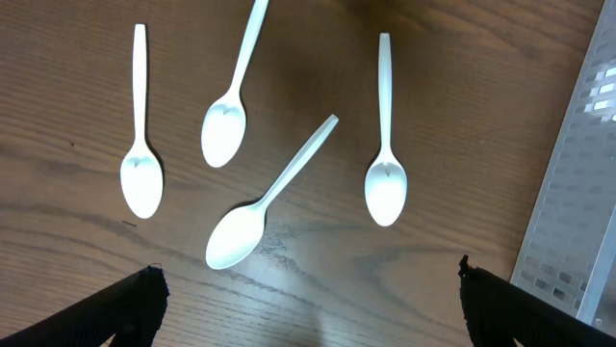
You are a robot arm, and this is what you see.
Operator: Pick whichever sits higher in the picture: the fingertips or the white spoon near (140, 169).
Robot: the white spoon near (140, 169)
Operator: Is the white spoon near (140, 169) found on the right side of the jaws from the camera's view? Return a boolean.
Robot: false
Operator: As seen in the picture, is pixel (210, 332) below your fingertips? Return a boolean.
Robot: true
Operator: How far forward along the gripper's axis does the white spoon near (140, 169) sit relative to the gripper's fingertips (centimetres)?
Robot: 17.7
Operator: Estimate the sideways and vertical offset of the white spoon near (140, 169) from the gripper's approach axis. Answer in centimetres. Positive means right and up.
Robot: [-15.0, -4.5]
